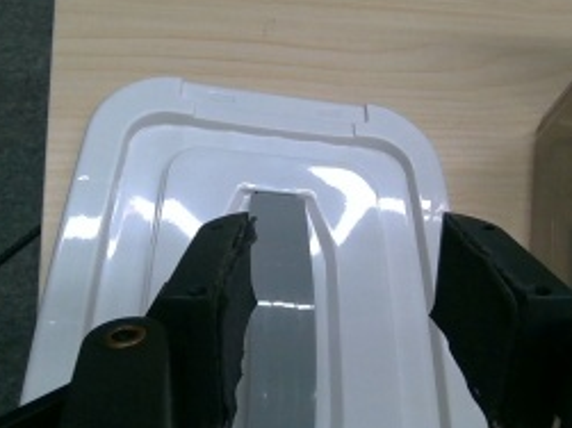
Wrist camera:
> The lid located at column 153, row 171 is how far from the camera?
225 mm
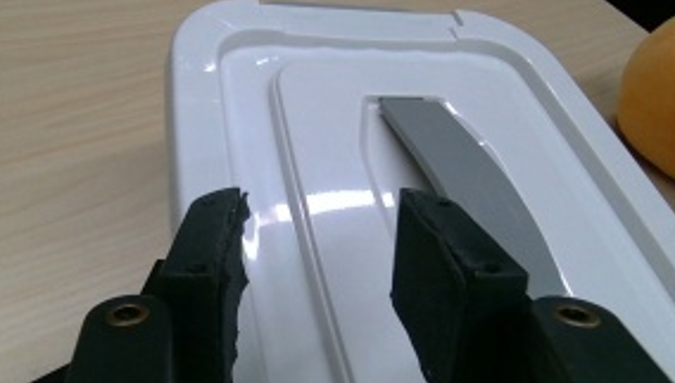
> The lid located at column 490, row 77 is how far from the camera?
231 mm
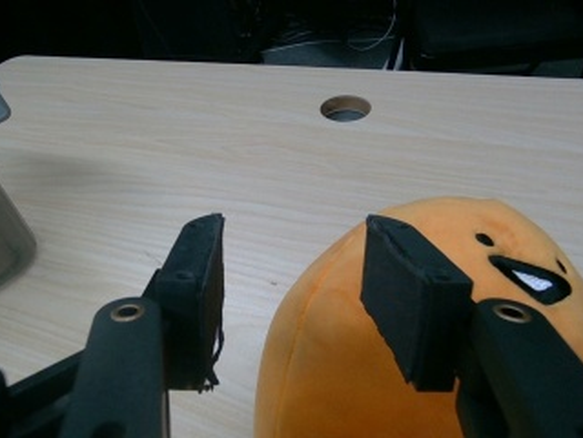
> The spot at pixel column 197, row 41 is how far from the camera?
1656 mm
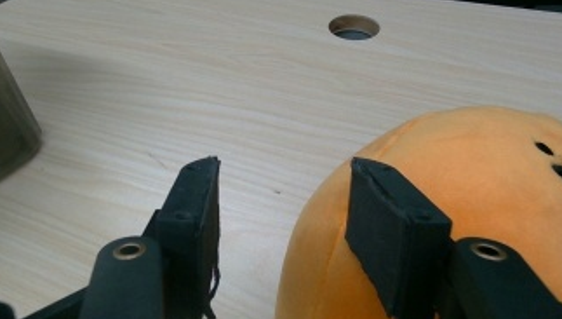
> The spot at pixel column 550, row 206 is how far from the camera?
90 mm
